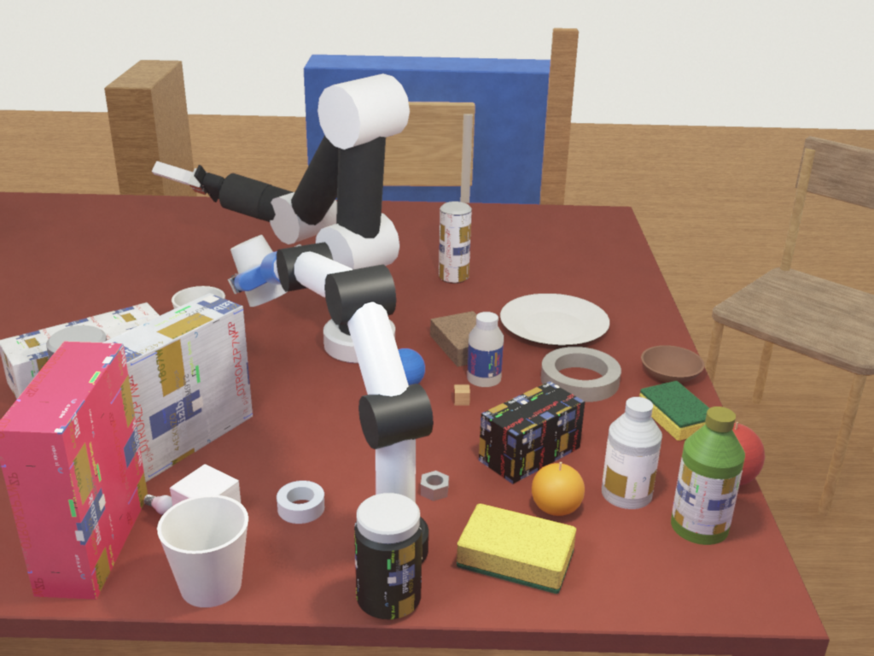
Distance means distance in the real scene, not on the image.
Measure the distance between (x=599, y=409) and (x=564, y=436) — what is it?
134 millimetres

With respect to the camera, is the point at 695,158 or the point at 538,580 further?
the point at 695,158

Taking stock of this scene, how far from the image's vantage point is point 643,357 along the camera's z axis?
4.497 feet

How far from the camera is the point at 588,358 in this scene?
1376 millimetres

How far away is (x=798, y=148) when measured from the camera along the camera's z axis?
5294 millimetres

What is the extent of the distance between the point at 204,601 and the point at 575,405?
1.627 ft

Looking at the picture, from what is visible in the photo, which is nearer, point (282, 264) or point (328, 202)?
point (282, 264)

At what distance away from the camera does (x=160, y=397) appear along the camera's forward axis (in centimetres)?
110.9

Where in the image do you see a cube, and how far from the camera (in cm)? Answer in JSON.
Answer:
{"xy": [462, 395], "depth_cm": 128.3}

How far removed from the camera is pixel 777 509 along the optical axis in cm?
249.1

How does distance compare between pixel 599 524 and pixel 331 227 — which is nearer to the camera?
pixel 599 524

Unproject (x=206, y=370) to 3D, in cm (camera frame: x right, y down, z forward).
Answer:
(-28.5, 5.2, 115.8)

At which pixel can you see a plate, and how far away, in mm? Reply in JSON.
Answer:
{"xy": [555, 319], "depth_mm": 1512}

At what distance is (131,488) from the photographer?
3.439 ft

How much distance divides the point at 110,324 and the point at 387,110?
0.500 meters

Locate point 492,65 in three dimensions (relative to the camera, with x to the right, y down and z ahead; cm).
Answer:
(18.2, -85.6, 305.8)

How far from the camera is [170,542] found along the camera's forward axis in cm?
95.5

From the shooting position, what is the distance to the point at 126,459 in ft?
3.384

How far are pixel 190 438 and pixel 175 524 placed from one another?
22.0cm
